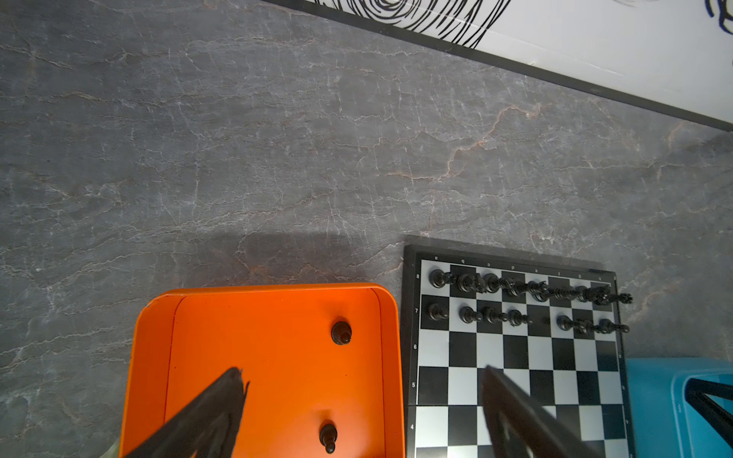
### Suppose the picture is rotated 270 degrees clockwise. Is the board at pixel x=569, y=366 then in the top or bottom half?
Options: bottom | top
top

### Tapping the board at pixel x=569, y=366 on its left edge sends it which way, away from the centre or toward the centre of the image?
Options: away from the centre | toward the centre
away from the centre

